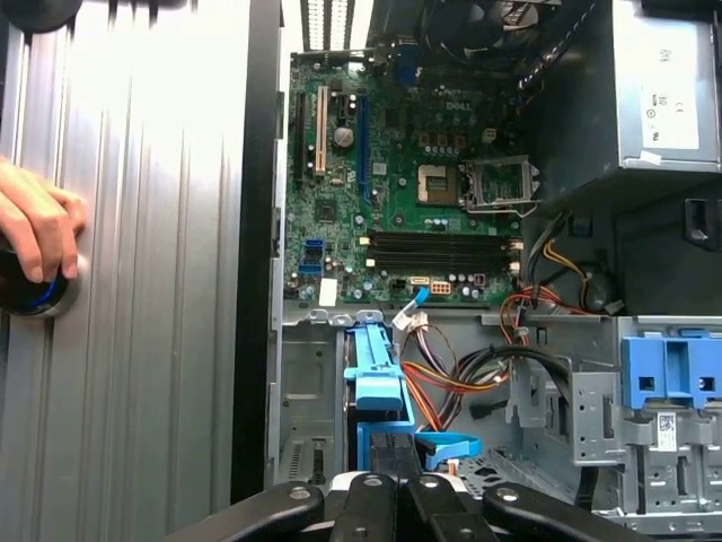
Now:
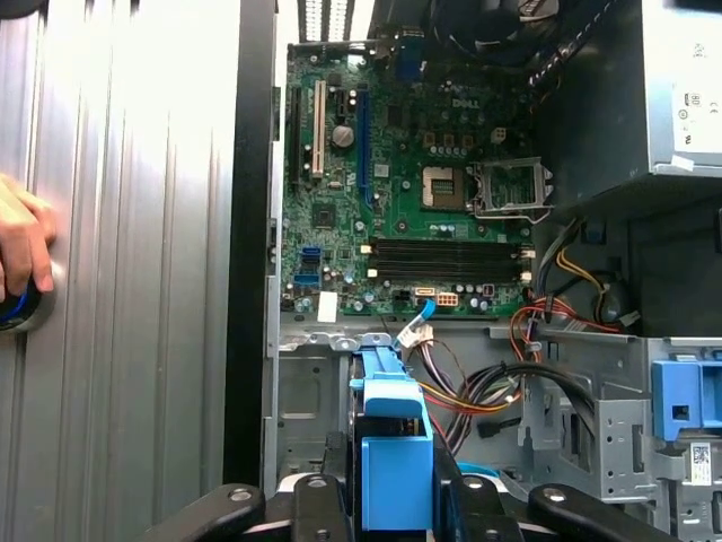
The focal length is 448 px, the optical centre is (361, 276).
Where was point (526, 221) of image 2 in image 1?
[515, 215]
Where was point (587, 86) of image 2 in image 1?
[568, 89]
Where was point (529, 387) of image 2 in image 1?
[517, 369]
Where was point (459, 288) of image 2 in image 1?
[452, 277]
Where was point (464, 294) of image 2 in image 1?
[456, 283]
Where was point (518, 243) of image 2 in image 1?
[507, 235]
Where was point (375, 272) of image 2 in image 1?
[373, 262]
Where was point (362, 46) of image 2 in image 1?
[361, 54]
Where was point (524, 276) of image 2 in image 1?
[512, 266]
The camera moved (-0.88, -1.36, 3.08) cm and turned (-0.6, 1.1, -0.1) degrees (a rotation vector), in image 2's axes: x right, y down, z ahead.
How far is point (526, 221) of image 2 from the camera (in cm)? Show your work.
Match in image 1: (515, 215)
Lens distortion: small
With the camera's turn undone = (515, 215) rotated by (0.6, -1.1, 0.1) degrees = (506, 211)
Disparity in x = 506 - 526 = -20 px
Pixels from centre = 506 - 361 = 145 px
Depth = (focal length * move right - pixels from centre * move ahead) / disparity = (448 * (-0.88) - 145 * 3.08) / (-20) = (-394.24 - 446.6) / (-20) = -840.84 / (-20) = 42.0 cm
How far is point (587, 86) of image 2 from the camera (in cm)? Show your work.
Match in image 1: (568, 89)
Lens distortion: small
With the camera's turn undone = (568, 89) rotated by (0.6, -1.1, 0.1) degrees = (559, 85)
Disparity in x = 559 - 587 = -28 px
Pixels from centre = 559 - 361 = 198 px
Depth = (focal length * move right - pixels from centre * move ahead) / disparity = (448 * (-0.88) - 198 * 3.08) / (-28) = (-394.24 - 609.84) / (-28) = -1004.08 / (-28) = 35.9 cm
